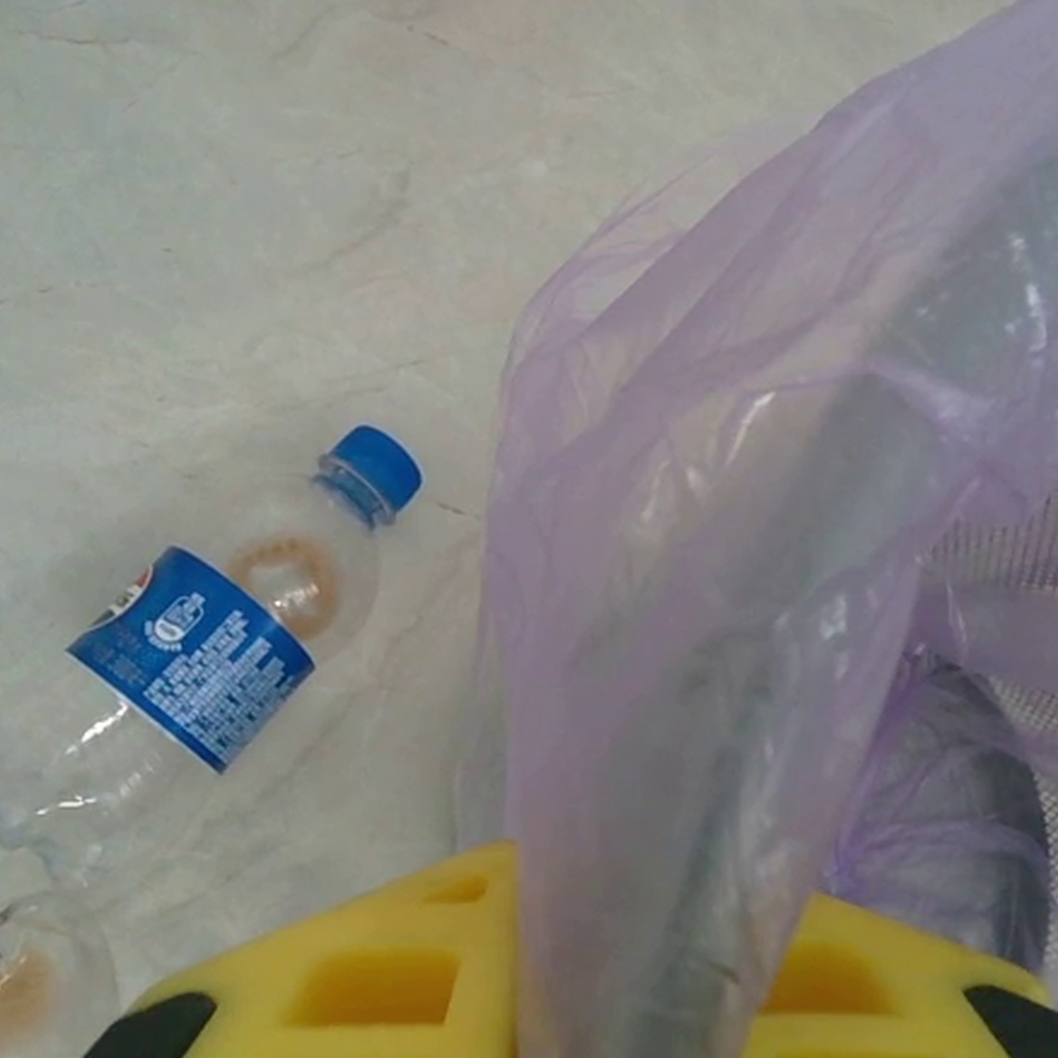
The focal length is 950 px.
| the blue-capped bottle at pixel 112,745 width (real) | 5.5 cm |
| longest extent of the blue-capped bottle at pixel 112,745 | 16.9 cm |
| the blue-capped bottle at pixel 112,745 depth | 29.8 cm |
